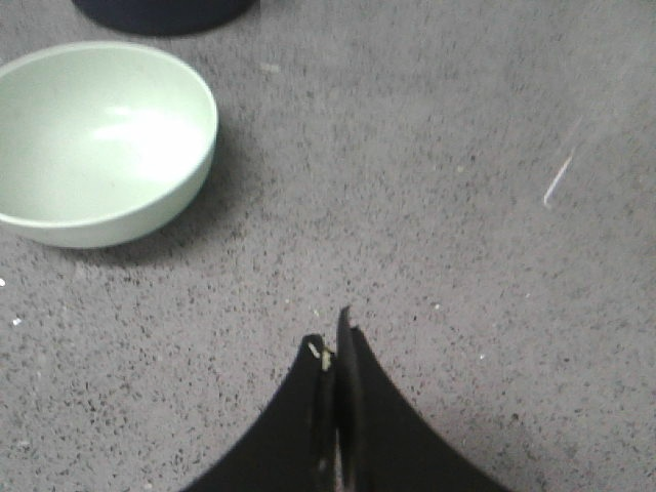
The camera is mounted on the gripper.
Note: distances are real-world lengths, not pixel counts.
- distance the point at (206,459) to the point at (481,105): 292 mm
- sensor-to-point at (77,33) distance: 391 mm
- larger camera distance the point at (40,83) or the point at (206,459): The point at (40,83)
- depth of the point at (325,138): 338 mm
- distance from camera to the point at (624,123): 364 mm
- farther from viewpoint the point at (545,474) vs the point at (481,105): The point at (481,105)
